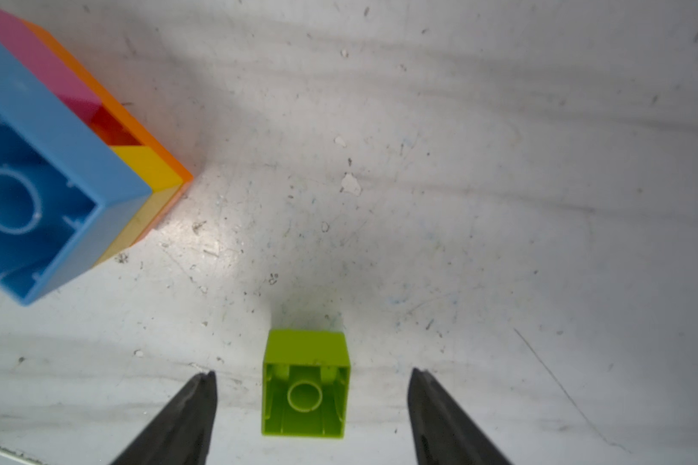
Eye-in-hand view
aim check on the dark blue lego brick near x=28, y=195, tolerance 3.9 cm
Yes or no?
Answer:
no
